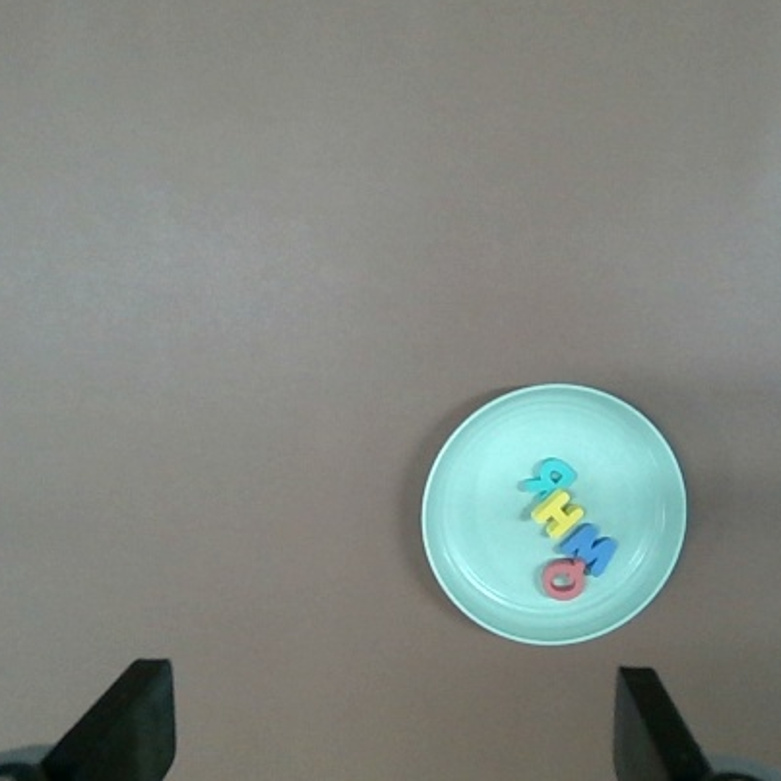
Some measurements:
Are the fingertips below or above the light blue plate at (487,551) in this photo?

below

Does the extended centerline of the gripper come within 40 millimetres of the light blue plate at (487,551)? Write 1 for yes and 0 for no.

0

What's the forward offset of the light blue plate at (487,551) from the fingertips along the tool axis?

41.5 centimetres

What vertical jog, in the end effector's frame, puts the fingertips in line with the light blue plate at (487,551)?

7.7 centimetres down

